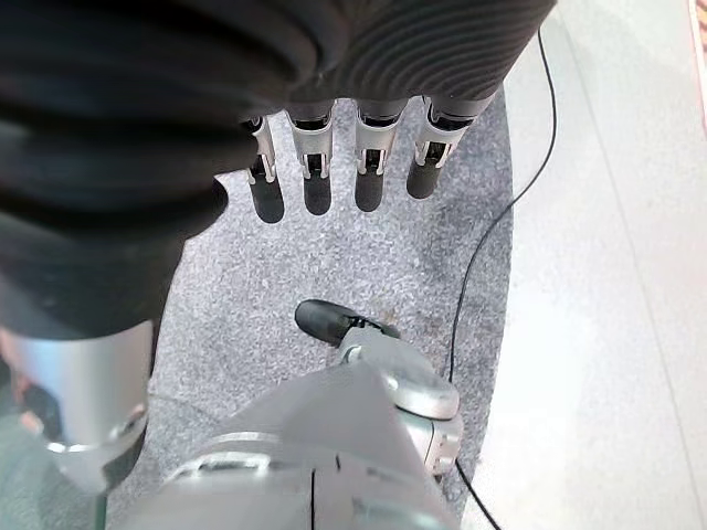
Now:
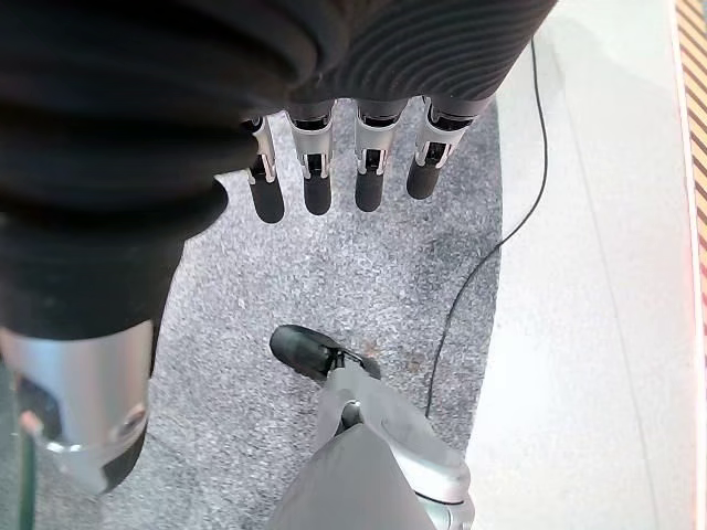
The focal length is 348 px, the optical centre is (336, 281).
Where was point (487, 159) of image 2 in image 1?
[493, 119]
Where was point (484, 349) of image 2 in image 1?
[501, 308]
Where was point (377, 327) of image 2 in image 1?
[394, 295]
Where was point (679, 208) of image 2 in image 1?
[699, 151]
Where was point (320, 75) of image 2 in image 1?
on the gripper
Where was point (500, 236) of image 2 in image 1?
[512, 196]
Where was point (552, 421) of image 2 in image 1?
[575, 372]
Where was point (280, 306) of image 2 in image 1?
[300, 283]
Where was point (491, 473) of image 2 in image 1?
[516, 425]
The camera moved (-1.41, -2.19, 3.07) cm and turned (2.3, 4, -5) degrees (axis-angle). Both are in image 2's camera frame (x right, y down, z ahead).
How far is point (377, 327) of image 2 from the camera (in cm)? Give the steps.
Match in image 1: (394, 295)
Lens distortion: small
Without the rotation = (394, 295) rotated by (-2.3, -4, 5) degrees = (367, 313)
Shift in y = 313 - 327 = -14 px
Pixels from centre = 313 - 281 = 32 px
Depth = (focal length * move down - pixels from centre * move ahead) / shift = (348 * (-2.19) - 32 * 3.07) / (-14) = (-762.12 - 98.24) / (-14) = -860.36 / (-14) = 61.5 cm
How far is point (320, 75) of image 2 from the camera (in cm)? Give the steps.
Match in image 1: it moves with the camera, so can't triangulate
Depth ~ 8.2 cm
